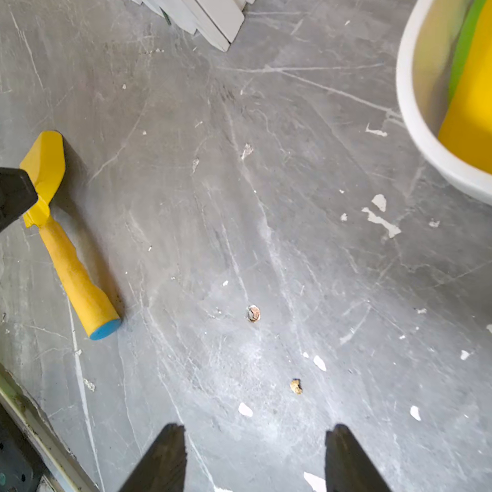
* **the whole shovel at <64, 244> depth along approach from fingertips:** 19 centimetres
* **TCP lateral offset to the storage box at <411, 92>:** Right by 6 centimetres
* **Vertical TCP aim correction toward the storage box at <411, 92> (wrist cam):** Up
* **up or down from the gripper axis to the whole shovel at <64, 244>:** Down
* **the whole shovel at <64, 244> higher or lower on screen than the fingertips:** Higher
